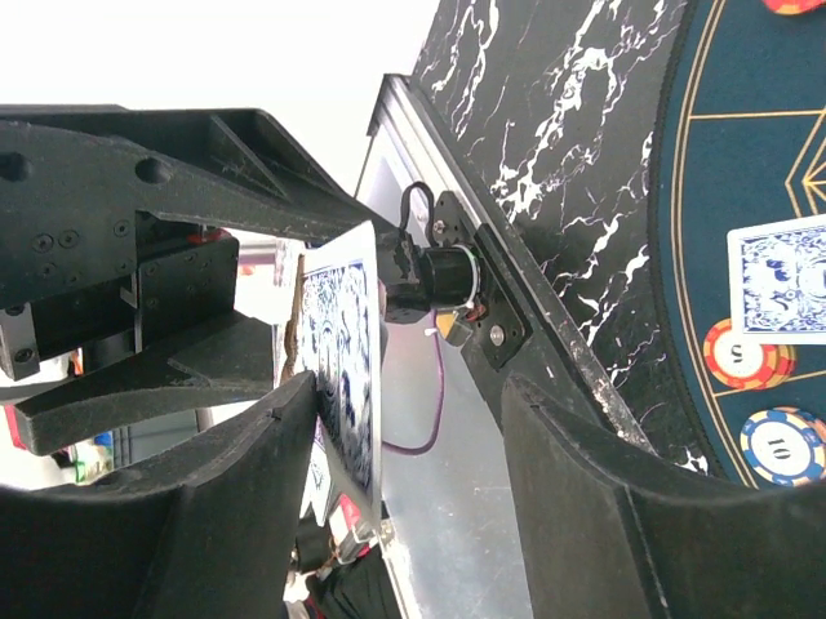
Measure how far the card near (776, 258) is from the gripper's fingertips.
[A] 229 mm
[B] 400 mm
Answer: [A] 229 mm
